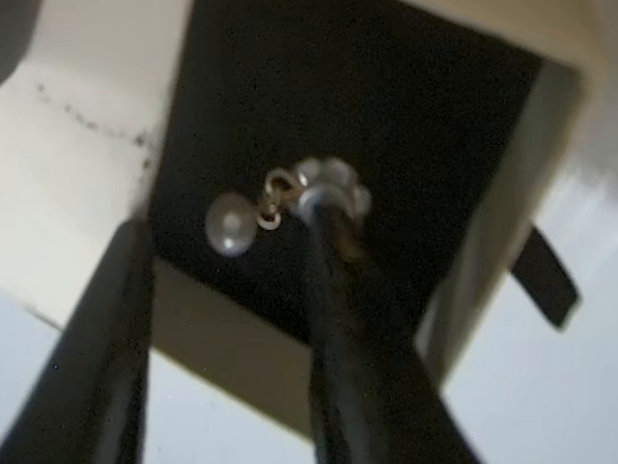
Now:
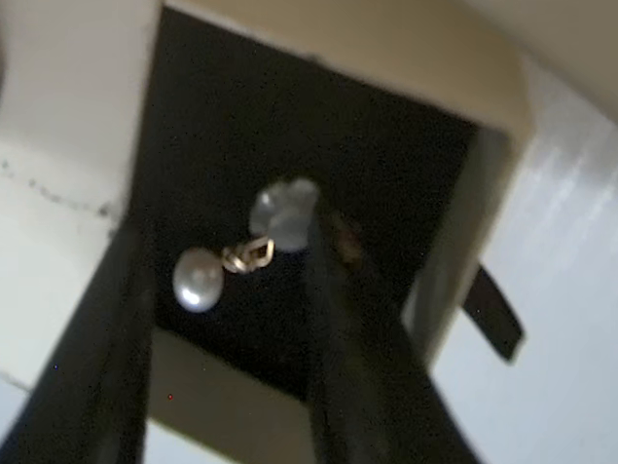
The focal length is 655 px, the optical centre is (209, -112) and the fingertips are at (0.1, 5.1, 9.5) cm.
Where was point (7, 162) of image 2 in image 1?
[42, 85]
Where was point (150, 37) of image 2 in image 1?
out of view
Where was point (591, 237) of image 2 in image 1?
out of view
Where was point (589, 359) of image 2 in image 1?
out of view
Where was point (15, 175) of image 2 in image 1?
[50, 100]
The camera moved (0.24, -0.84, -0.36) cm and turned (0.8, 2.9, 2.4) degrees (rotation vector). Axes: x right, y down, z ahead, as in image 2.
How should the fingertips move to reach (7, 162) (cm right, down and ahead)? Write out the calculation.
Match in image 1: (42, 85)
Lens distortion: small, but non-square pixels can throw off triangulation
Depth ≈ 9.4 cm
Right of the camera ≈ -2.9 cm
Down from the camera ≈ 3.7 cm
From the fingertips = (right, down, depth) − fingertips = (-2.9, 3.7, 9.4) − (0.1, 5.1, 9.5) = (-3.0, -1.4, -0.1) cm
If I closed now, would that point be between the fingertips? maybe
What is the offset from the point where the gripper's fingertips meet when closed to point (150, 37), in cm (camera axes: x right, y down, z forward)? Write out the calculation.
Match in image 1: out of view, so can't triangulate
Depth ≈ 8.2 cm
Right of the camera ≈ -0.7 cm
Down from the camera ≈ 1.7 cm
From the fingertips = (right, down, depth) − fingertips = (-0.7, 1.7, 8.2) − (0.1, 5.1, 9.5) = (-0.8, -3.4, -1.3) cm
If I closed now, would that point be between the fingertips? no
